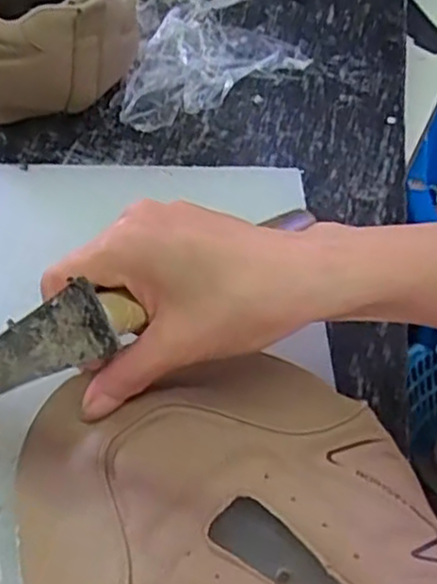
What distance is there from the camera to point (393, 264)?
282 mm

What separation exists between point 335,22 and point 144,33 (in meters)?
0.157

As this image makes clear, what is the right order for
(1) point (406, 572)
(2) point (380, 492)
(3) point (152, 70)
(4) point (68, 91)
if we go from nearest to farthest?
(1) point (406, 572) → (2) point (380, 492) → (4) point (68, 91) → (3) point (152, 70)

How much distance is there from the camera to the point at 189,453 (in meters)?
0.291

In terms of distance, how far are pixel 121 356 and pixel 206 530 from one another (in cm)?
7.7

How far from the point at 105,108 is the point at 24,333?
0.299 metres

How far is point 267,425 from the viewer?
0.299 m

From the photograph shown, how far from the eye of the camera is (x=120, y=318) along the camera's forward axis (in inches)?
11.11

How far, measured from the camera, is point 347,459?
0.292m

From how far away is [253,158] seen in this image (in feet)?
1.510

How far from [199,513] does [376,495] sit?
71mm

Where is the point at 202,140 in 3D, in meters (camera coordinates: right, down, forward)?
(-0.011, -0.104, 0.470)

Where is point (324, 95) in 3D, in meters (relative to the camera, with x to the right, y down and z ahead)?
(0.077, -0.144, 0.508)

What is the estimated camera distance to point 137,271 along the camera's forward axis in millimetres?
271

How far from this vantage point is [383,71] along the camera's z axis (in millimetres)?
529

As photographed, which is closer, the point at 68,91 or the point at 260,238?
the point at 260,238

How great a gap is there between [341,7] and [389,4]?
4.1 cm

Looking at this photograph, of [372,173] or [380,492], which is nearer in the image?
[380,492]

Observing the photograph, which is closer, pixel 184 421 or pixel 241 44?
pixel 184 421

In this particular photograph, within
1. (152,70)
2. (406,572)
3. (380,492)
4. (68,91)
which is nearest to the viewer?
(406,572)

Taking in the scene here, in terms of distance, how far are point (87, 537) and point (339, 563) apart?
95 mm

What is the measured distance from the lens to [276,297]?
0.271 m

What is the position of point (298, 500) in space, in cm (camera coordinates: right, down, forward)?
(3.0, 8.0, 27.4)
